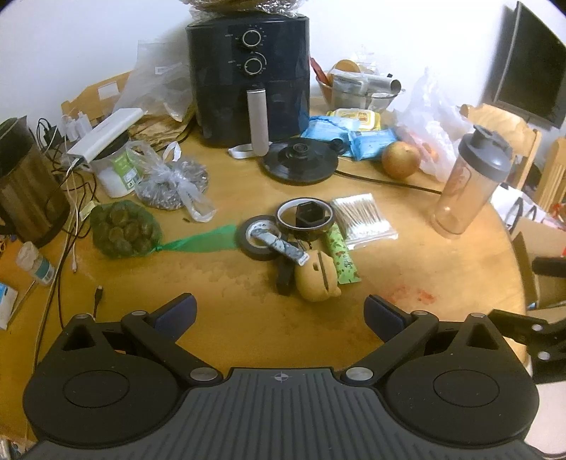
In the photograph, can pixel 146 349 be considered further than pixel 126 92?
No

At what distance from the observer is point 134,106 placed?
1.572 ft

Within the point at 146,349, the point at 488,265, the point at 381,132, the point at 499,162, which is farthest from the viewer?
the point at 381,132

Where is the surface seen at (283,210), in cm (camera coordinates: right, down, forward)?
(0.2, -4.1, 38.3)

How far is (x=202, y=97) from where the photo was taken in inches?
17.26

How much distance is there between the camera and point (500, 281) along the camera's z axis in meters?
0.321

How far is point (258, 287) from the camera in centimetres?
32.8

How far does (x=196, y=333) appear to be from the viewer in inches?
11.43

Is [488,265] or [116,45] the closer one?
[488,265]

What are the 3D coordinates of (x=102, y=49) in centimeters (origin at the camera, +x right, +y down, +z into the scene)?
(-54.3, -57.6, 49.7)

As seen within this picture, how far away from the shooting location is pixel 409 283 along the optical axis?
1.077 ft

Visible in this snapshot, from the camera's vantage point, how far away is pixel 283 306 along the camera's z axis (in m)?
0.313

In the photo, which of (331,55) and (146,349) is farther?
(331,55)

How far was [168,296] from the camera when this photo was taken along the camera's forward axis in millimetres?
317

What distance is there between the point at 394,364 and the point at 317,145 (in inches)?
18.62

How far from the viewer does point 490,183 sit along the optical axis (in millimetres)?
269

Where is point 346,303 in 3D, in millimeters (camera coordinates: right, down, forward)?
(80, 80, 314)

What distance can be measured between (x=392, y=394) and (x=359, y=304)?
27.6 centimetres

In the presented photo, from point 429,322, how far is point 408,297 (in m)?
0.263

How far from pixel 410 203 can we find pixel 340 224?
15.4 centimetres

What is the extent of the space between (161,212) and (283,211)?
8.12 inches

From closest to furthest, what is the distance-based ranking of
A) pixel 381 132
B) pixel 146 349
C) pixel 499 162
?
pixel 146 349, pixel 499 162, pixel 381 132

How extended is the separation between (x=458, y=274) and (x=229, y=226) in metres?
0.359
